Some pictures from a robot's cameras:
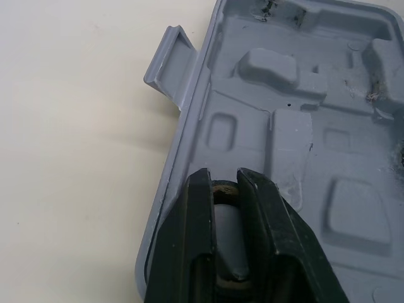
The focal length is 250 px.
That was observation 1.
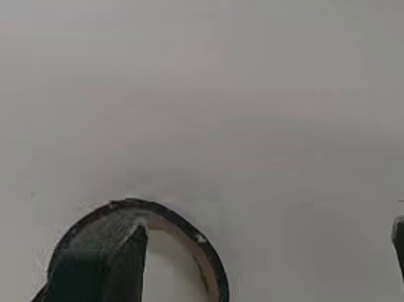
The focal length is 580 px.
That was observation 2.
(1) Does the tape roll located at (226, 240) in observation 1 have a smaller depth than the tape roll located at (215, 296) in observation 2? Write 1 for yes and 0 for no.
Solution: 1
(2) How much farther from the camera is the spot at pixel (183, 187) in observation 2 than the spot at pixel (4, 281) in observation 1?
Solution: 5.4 cm
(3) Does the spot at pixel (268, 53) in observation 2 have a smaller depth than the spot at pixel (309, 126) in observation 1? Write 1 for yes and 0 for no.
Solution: 0
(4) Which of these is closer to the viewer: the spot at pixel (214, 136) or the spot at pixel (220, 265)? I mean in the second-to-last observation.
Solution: The spot at pixel (220, 265)
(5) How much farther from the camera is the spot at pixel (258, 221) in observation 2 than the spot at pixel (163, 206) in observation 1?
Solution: 5.2 cm
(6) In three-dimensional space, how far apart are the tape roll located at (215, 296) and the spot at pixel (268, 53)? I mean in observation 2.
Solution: Approximately 6.8 cm
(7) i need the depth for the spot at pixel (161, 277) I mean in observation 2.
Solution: Approximately 14.0 cm
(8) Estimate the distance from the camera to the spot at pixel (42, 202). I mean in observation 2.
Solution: Approximately 15.1 cm
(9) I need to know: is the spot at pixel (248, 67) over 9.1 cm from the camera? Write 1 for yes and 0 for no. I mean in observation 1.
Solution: 1
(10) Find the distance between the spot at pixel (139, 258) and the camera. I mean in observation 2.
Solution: Approximately 10.5 cm
